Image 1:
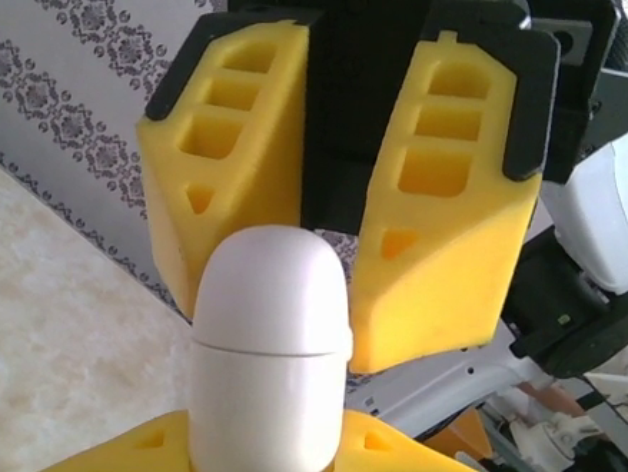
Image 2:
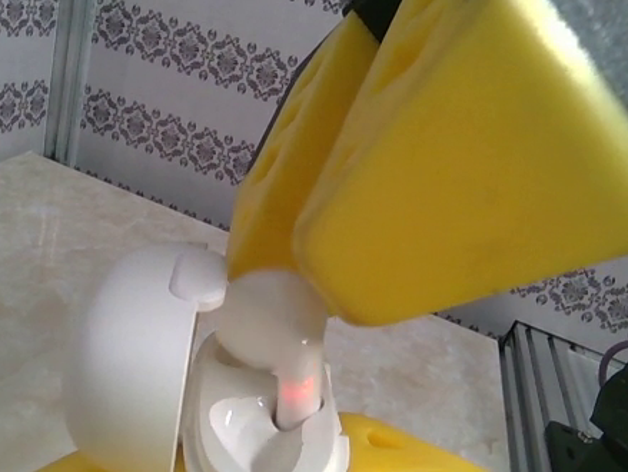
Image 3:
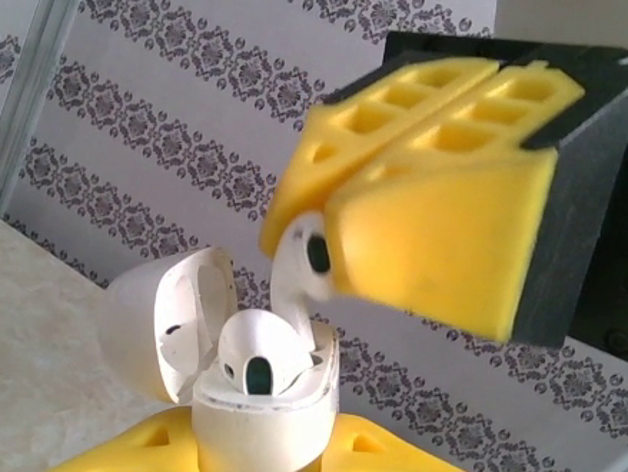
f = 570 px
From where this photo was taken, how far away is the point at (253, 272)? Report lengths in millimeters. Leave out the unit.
766

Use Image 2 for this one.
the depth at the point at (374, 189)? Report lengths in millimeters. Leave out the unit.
64

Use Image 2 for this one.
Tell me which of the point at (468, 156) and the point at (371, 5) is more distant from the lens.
point at (371, 5)

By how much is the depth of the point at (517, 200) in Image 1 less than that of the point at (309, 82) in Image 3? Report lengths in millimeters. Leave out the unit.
618

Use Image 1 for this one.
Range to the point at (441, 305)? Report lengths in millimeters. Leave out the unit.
91

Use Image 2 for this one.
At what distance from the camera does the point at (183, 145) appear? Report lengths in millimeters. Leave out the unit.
823

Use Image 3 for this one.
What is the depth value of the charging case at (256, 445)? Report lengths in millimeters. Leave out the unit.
75

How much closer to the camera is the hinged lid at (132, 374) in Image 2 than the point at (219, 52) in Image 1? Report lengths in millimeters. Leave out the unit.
57

